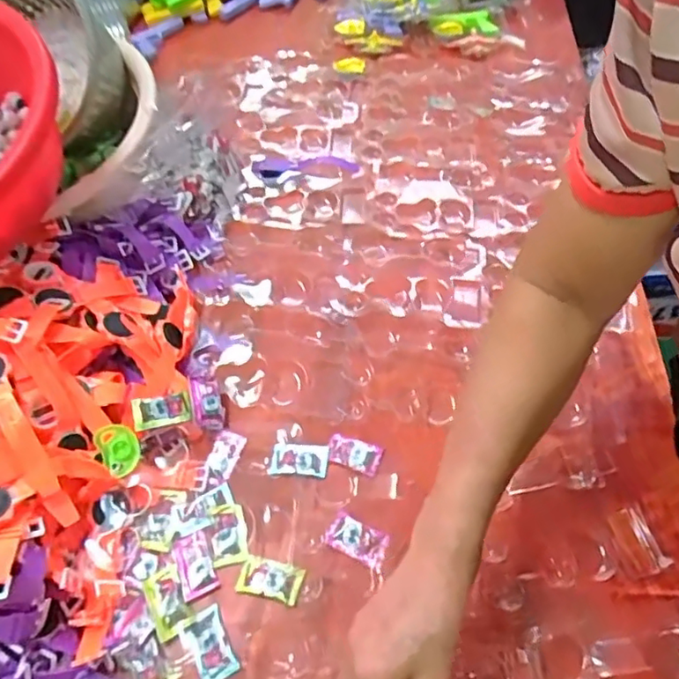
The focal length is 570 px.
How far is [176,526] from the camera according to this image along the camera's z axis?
53.8cm

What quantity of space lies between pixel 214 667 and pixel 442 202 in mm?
551

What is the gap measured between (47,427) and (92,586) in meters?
0.14

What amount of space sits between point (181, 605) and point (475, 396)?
0.31 meters

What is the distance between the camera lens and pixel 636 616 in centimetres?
46.8

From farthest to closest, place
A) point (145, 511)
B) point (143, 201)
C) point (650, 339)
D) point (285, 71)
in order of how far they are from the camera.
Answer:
point (285, 71)
point (143, 201)
point (650, 339)
point (145, 511)

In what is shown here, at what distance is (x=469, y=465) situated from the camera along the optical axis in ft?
1.24

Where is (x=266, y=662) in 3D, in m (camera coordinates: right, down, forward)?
(-0.056, 0.253, 0.472)

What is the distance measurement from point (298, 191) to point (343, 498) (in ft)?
1.31

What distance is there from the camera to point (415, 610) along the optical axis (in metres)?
0.36

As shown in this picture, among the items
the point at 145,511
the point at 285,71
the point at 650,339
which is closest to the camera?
the point at 145,511

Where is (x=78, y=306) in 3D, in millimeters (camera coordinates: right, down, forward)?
(-259, -34, 588)

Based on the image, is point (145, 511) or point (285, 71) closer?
point (145, 511)

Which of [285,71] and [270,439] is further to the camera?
[285,71]

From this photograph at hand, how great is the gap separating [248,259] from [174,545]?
0.32 m

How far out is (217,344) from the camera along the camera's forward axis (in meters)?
0.64

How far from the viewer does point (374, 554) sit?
0.51m

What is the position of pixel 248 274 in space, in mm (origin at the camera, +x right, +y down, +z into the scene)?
(-107, -78, 683)

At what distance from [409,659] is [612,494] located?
0.27 metres

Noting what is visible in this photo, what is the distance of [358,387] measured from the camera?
1.942 ft

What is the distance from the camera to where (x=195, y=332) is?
625mm

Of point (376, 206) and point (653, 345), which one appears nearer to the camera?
point (653, 345)

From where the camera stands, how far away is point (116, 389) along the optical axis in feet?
1.84
